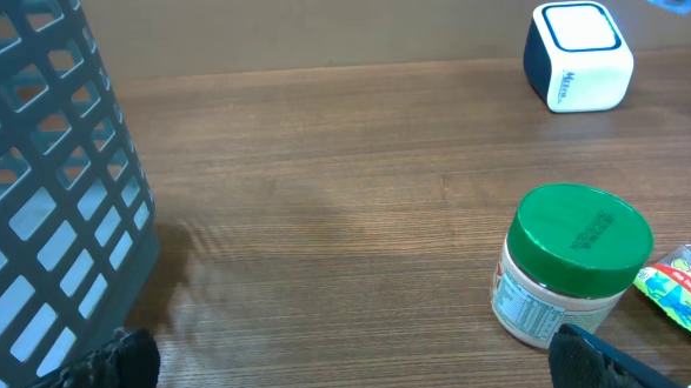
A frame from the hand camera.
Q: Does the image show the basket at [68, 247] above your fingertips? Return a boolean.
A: True.
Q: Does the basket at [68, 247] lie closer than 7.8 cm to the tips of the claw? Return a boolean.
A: false
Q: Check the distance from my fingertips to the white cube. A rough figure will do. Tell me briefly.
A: Roughly 45 cm.
